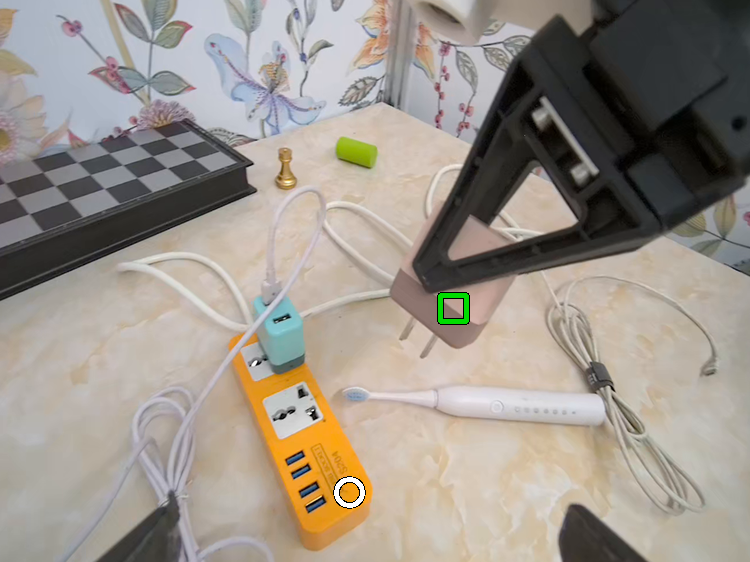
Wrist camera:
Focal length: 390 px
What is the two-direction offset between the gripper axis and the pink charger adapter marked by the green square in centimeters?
3.2 cm right; 2.0 cm up

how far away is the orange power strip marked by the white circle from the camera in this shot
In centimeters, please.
Roughly 24.2 cm

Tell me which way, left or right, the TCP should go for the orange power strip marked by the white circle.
Left

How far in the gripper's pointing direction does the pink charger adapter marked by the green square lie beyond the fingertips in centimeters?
Roughly 7.3 cm

